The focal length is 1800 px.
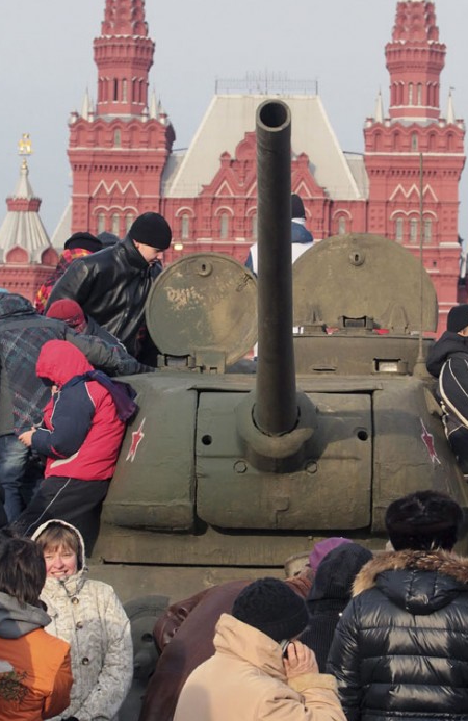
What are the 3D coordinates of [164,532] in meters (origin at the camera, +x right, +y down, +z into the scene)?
(-0.30, 0.75, 7.85)

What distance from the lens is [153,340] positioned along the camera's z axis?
9.11 meters

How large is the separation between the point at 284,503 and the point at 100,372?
1104 millimetres

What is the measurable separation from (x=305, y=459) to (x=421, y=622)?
6.75 ft

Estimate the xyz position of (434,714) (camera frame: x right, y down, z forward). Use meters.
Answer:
(0.63, 1.11, 5.65)

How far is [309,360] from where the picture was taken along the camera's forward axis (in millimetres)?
8873

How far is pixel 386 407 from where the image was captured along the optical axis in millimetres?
8006

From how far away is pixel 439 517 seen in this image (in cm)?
593

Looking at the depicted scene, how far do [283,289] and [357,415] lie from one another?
1.58 m

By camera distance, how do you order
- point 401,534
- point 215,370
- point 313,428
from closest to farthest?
point 401,534, point 313,428, point 215,370

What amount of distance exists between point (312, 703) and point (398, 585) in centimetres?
61

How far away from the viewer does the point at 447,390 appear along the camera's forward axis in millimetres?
8094

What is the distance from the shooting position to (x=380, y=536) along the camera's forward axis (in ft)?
26.1

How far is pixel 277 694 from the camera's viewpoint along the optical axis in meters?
5.17

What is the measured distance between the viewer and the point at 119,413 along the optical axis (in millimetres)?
8101

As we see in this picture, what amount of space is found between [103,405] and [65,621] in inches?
66.0

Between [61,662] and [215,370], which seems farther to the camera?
[215,370]

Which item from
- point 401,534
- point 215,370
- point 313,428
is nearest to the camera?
point 401,534

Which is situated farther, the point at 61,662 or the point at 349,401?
the point at 349,401

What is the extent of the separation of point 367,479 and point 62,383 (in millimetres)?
1476

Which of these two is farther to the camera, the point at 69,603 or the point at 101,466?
the point at 101,466

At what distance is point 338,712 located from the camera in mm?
5293

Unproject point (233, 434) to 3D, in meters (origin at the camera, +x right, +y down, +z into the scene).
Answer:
(0.00, 0.32, 7.80)
